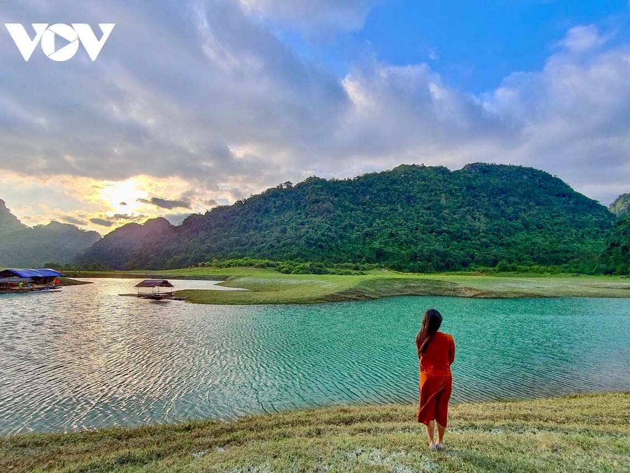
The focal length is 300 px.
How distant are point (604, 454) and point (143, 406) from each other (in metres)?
13.6

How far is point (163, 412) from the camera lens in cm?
1088

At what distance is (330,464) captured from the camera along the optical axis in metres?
6.29

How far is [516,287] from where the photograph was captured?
53907 millimetres

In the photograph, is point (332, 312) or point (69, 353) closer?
point (69, 353)

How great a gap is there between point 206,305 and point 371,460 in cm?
3494

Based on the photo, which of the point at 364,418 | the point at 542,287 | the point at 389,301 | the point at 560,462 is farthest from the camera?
the point at 542,287

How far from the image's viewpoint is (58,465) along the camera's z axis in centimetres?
701

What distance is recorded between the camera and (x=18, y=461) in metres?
7.35

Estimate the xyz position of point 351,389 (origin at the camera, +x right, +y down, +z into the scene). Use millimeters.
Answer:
(1663, 6853, 13461)

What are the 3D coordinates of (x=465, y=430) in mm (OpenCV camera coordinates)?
(4089, 5286, 8152)

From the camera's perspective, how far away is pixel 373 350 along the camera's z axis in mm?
19568

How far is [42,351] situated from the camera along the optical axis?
18.1 m

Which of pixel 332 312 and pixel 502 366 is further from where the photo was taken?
pixel 332 312

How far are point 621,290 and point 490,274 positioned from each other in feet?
94.8

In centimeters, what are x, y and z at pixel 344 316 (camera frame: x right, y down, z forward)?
(304, 840, 3115)

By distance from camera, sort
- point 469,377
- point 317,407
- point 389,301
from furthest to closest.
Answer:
point 389,301
point 469,377
point 317,407

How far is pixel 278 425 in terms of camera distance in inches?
368

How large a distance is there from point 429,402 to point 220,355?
47.2 feet

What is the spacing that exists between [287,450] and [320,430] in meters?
1.80

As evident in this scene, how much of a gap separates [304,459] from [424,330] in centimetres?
386

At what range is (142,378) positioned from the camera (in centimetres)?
1418

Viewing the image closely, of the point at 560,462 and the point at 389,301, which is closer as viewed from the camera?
the point at 560,462
